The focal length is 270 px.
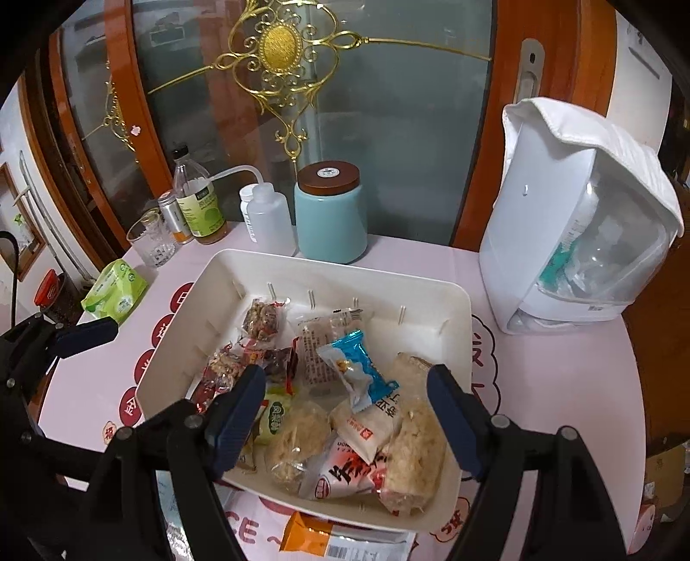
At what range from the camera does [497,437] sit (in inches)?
2.44

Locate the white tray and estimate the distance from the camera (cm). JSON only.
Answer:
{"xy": [457, 311], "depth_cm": 27.4}

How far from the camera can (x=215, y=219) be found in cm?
42.9

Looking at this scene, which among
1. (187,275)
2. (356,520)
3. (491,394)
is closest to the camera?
(356,520)

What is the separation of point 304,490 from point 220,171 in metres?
0.540

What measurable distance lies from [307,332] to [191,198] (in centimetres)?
31.4

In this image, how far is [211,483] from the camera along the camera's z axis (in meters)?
0.053

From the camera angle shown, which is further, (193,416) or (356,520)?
(356,520)

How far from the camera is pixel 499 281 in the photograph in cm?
30.4

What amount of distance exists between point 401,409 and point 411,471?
6.6cm

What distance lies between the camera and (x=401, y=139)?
0.345 meters

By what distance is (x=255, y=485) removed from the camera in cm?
17.4

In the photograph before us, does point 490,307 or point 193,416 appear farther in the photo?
point 490,307

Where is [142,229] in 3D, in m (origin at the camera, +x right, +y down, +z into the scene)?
(-0.433, -0.143, 0.425)

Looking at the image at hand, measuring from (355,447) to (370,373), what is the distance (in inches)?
2.72

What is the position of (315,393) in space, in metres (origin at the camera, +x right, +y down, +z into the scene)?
(-0.031, 0.098, 0.254)

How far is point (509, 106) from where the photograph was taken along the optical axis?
22.0cm

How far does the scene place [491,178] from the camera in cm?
32.9
